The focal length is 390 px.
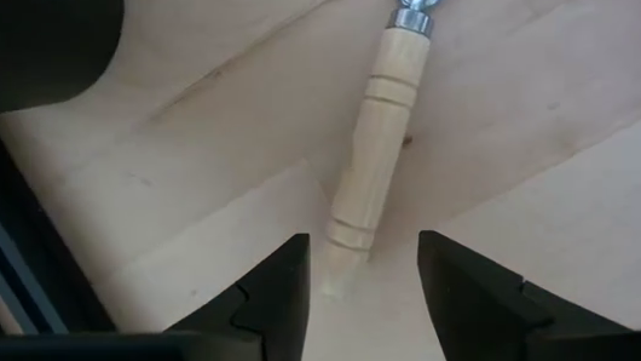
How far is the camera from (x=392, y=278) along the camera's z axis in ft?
0.48

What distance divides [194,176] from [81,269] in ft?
0.21

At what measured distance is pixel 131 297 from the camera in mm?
164

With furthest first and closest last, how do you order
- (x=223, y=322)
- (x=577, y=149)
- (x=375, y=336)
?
1. (x=375, y=336)
2. (x=577, y=149)
3. (x=223, y=322)

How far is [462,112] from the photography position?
134 mm

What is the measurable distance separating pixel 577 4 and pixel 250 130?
0.385 feet

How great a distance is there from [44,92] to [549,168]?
0.589 ft

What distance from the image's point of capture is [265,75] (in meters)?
0.14

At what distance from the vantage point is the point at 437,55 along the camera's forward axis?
0.13 m

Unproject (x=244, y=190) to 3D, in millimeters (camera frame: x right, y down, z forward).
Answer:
(-29, 4, 150)

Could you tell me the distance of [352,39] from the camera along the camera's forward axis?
0.447 ft

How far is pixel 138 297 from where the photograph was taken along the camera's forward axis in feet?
0.54

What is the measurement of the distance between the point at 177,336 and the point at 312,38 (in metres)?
0.12

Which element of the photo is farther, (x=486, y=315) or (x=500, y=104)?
(x=500, y=104)

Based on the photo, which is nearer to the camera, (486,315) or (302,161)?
(486,315)

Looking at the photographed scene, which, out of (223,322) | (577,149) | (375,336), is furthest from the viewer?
(375,336)

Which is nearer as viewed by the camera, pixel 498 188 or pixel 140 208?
pixel 498 188

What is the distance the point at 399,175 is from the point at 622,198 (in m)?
0.07

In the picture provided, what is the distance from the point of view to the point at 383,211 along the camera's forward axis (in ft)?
0.47

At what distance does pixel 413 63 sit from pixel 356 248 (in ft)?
0.21

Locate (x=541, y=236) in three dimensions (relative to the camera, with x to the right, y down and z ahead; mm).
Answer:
(77, 20, 135)

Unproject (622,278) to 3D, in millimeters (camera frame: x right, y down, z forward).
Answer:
(104, 34, 133)

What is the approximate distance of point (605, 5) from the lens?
0.401 feet
